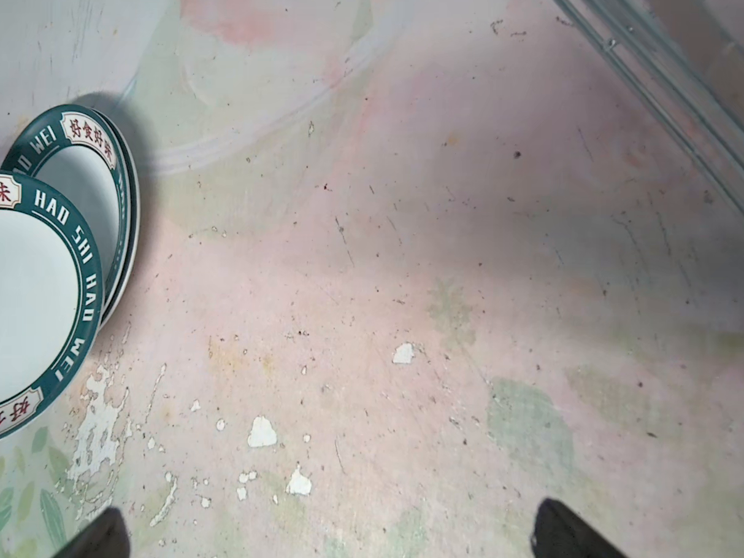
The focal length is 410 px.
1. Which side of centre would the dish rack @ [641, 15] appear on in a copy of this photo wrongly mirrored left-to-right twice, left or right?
Right.
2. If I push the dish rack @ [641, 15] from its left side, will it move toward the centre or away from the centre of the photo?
Away from the centre.
